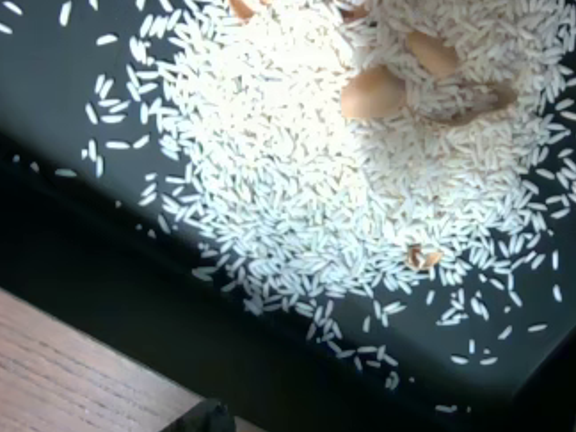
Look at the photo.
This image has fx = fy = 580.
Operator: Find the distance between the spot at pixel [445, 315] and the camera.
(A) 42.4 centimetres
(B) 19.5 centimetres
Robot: B
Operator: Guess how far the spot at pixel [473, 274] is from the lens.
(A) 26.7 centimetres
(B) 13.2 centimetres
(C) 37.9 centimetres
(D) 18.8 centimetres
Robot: D
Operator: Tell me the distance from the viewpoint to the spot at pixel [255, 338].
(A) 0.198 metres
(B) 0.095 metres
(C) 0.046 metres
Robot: A
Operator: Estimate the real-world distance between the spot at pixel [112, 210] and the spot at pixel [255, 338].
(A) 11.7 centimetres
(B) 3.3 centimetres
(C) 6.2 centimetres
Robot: C
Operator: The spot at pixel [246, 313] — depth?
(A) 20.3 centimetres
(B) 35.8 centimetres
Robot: A
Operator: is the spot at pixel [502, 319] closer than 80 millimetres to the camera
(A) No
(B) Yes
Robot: A
